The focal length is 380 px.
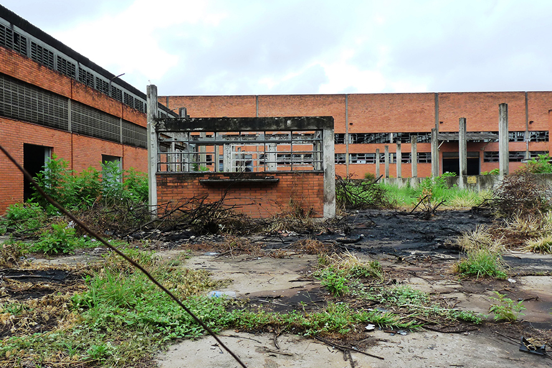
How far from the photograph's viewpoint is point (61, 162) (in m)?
13.5

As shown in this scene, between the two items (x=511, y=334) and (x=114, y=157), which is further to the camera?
(x=114, y=157)

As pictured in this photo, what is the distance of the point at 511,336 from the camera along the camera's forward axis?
117 inches

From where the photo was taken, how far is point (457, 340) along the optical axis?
2929mm

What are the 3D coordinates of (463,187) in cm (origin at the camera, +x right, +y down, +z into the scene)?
(794, 13, 1563)

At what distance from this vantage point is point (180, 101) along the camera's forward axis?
1381 inches

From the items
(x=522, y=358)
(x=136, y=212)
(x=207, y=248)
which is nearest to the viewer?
(x=522, y=358)

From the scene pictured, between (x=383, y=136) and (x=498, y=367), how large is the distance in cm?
3171

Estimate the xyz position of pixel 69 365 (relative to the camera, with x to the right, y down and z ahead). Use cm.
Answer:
(-139, 122, 258)

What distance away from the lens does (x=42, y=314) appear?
3.42m

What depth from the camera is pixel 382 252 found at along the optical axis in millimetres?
6370

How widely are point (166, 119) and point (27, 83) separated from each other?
19.1 feet

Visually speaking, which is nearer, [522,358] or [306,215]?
[522,358]

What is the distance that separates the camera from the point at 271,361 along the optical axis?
8.72 feet

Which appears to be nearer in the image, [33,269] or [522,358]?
[522,358]

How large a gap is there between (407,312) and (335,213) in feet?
22.8

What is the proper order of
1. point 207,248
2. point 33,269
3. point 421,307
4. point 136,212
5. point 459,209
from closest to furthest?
1. point 421,307
2. point 33,269
3. point 207,248
4. point 136,212
5. point 459,209

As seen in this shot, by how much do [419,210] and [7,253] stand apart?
1157 cm

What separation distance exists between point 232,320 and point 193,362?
65 cm

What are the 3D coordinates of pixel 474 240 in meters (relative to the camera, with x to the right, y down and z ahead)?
(3.22, 0.92, 6.00)

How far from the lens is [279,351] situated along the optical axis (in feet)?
9.19

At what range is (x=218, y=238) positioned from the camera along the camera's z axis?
7883 mm

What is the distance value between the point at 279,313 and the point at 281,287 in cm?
92
